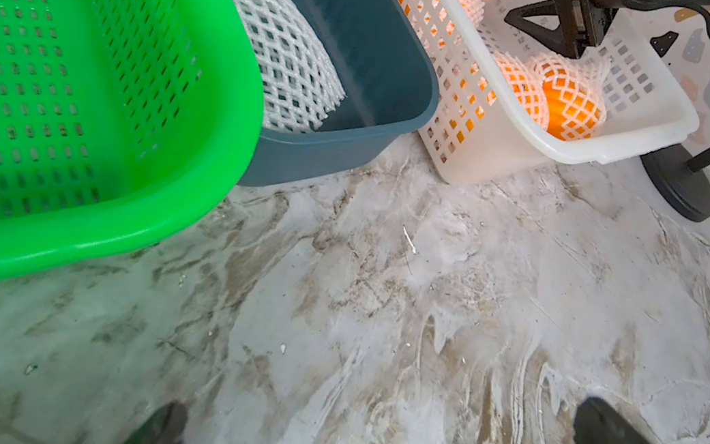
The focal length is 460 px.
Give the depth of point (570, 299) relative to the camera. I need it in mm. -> About 355 mm from the camera.
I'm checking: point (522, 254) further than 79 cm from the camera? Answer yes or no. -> no
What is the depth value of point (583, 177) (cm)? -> About 43.8 cm.
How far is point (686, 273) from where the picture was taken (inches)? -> 18.0 in or so.
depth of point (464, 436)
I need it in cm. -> Looks like 26.6 cm.
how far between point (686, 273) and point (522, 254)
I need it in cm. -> 23.4 cm
